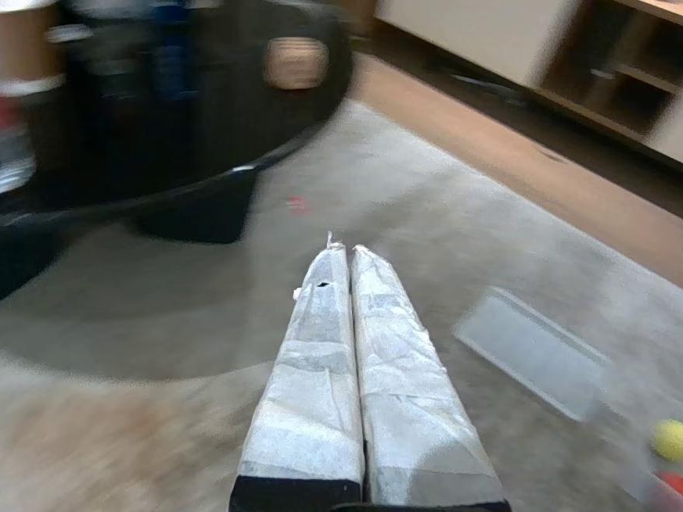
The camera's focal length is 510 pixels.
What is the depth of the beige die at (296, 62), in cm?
60.8
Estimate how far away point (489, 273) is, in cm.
110.9
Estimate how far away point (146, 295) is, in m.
0.947
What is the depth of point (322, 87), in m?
0.669
